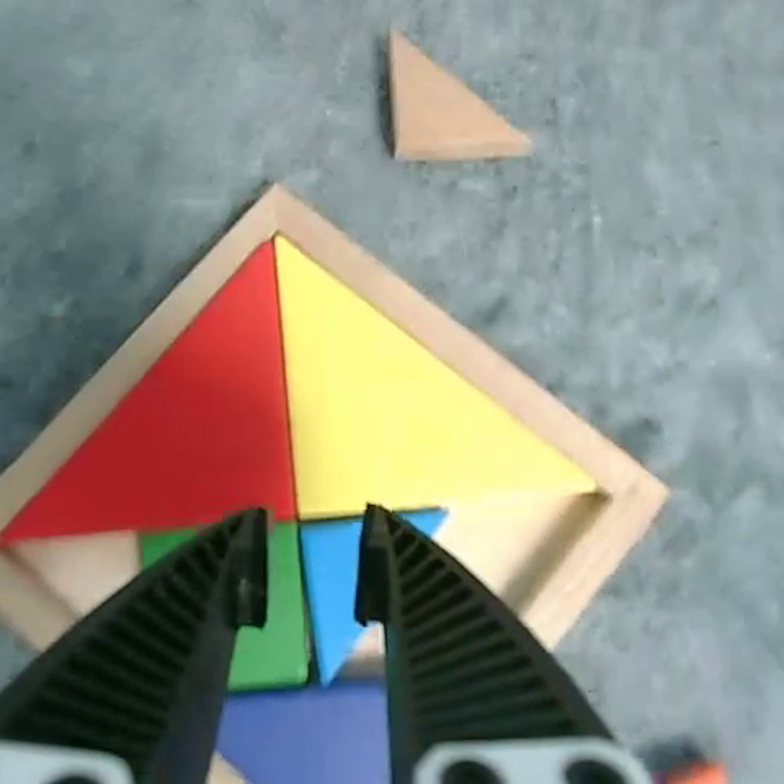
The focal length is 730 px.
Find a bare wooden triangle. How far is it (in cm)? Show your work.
Location: (438, 120)
Edge pixels: (404, 159), (464, 85)
Span in pixels = √((464 - 404)² + (159 - 85)²) = 95 px
Real span ≈ 2.4 cm
Depth = focal length · real span / span in pixels = 730 · 2.4 / 95 = 18.4 cm
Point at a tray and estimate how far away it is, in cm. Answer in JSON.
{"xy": [626, 489], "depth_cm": 17.0}
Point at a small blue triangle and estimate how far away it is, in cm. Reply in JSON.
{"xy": [330, 614], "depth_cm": 16.3}
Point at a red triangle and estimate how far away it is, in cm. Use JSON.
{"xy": [187, 433], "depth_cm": 17.0}
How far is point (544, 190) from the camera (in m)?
0.191
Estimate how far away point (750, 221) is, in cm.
18.9
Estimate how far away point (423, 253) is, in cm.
18.7
